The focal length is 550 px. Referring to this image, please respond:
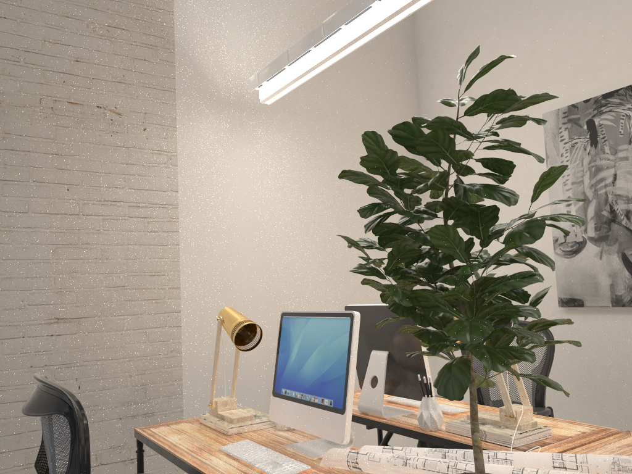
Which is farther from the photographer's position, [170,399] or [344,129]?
[344,129]

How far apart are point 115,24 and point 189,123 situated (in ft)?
2.15

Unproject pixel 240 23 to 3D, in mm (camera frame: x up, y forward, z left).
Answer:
(1416, 3486, 482)

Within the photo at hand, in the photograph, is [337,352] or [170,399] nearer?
[337,352]

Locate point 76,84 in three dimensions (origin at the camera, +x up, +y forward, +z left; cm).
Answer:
(85, 289, 127)

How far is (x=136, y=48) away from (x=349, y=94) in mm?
1514

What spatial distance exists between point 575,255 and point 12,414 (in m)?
3.09

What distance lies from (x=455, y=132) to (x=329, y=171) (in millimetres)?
2688

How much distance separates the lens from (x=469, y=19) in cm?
391

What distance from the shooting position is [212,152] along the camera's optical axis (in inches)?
130

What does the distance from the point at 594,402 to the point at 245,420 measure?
6.82 feet

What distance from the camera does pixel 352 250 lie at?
381 centimetres

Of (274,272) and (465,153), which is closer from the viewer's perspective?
(465,153)

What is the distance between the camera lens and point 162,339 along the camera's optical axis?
3.01 m

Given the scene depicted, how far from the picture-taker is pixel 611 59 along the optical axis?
10.1 feet

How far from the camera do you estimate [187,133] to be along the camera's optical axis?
321 cm

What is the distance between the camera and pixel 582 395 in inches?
125

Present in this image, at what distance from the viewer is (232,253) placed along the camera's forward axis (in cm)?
330

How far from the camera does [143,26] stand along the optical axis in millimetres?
3128

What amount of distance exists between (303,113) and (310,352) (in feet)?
7.09

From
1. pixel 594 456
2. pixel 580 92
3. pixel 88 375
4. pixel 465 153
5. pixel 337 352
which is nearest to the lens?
pixel 465 153

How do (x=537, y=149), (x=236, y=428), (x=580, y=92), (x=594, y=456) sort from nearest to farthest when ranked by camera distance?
(x=594, y=456), (x=236, y=428), (x=580, y=92), (x=537, y=149)

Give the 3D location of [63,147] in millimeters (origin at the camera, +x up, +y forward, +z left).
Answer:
(508, 2827, 1303)
